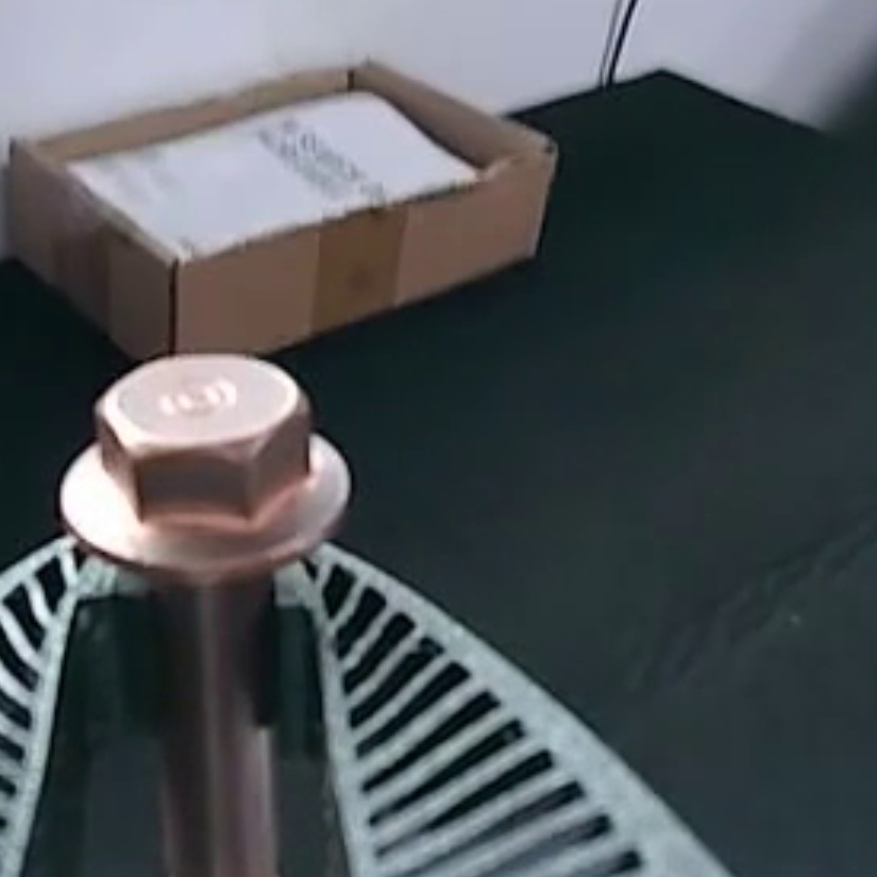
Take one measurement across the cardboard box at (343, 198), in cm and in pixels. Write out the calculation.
Real span ≈ 20.3 cm
Opposite edges: (36, 271), (554, 148)
Span in pixels = √((554 - 36)² + (271 - 148)²) = 532 px
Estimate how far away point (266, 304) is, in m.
0.493
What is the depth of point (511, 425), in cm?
44.8
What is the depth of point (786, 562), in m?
0.411
